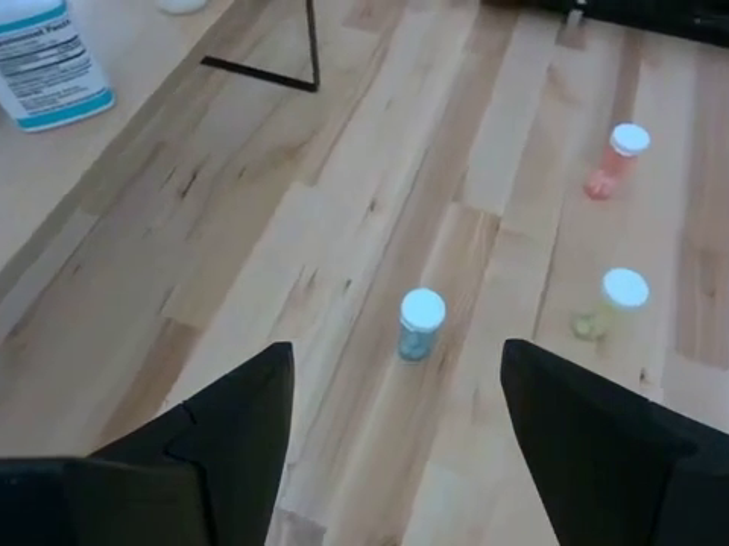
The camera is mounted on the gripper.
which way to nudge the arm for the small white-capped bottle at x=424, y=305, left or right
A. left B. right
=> B
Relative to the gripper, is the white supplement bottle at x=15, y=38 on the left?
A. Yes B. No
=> A
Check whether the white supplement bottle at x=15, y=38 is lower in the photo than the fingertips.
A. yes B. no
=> B
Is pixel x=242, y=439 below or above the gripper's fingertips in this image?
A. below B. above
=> A
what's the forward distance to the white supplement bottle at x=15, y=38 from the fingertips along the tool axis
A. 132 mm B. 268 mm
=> A
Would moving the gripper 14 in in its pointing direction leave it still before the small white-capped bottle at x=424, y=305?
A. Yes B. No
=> B
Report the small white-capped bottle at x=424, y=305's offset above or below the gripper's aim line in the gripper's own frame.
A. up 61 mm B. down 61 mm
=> B
